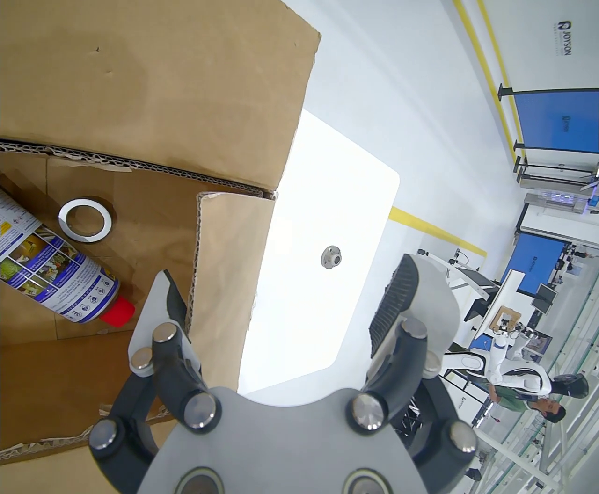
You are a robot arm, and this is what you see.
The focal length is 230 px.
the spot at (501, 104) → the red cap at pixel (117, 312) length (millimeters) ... 3538
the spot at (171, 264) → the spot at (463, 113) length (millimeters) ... 2665
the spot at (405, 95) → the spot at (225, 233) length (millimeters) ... 1762
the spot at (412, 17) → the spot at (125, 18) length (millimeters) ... 1888
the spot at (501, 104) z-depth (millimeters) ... 2186
